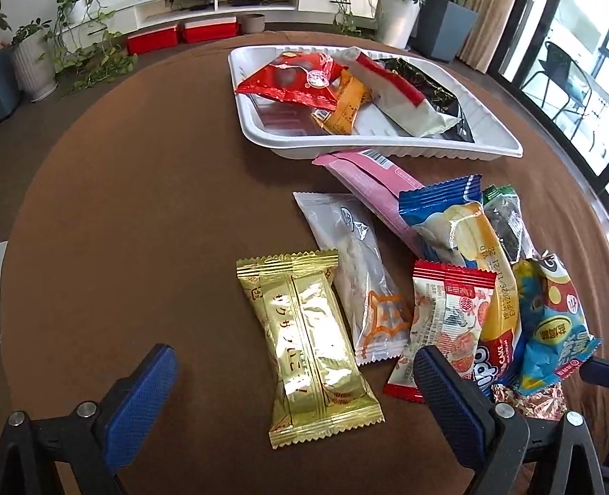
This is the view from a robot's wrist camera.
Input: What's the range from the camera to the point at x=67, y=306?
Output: ~14.6 cm.
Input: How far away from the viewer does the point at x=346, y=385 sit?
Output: ~13.5 cm.
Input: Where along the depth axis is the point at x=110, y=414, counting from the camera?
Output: ~5.9 cm.
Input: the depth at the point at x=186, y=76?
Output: ~31.3 cm.
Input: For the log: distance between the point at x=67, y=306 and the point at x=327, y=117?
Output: ~24.5 cm.
